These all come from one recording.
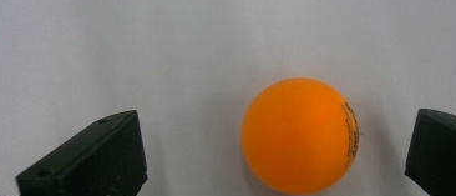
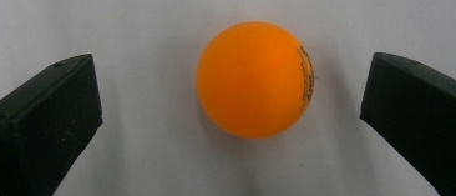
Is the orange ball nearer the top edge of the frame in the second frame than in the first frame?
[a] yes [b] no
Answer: a
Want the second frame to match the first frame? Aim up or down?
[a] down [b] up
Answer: b
